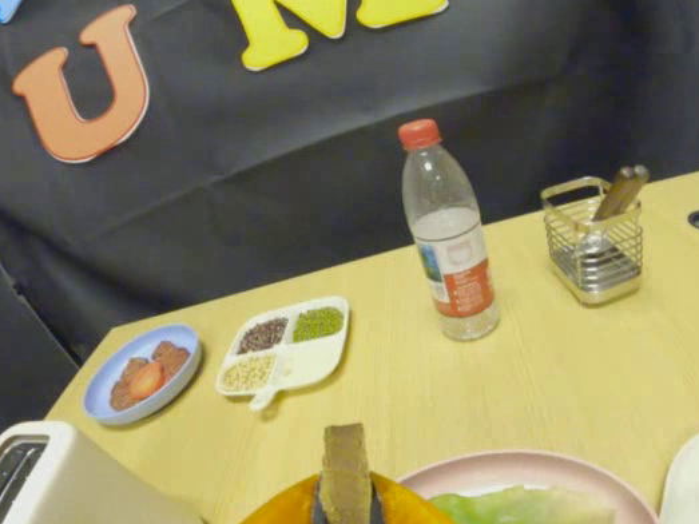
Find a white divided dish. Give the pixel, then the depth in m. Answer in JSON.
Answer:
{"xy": [300, 365], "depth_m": 0.447}

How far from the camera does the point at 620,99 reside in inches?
23.53

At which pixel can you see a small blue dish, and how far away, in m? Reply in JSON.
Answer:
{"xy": [102, 396], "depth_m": 0.513}

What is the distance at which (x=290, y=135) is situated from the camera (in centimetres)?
68.6

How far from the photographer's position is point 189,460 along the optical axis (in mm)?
370

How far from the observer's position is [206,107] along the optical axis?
66.2cm

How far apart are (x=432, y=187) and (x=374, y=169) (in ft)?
1.24

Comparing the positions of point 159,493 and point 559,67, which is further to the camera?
point 559,67

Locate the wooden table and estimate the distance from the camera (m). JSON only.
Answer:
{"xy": [567, 385], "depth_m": 0.320}

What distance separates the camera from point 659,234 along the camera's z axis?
455 mm

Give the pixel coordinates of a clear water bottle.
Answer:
(449,238)

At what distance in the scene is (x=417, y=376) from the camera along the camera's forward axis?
0.40 m

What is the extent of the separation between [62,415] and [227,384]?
1.084 feet

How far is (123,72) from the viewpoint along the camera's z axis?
24.46 inches

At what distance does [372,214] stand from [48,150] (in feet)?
2.17

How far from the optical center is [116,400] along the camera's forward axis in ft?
1.61

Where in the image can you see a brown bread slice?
(345, 485)

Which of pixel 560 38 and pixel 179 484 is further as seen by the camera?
pixel 560 38

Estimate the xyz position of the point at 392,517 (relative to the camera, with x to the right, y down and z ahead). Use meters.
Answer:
(0.011, 0.082, 0.100)

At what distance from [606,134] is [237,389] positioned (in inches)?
29.25

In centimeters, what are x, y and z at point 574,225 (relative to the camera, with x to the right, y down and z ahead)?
(20.6, -4.2, 35.8)

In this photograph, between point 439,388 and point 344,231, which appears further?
point 344,231

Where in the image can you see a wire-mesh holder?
(596, 251)
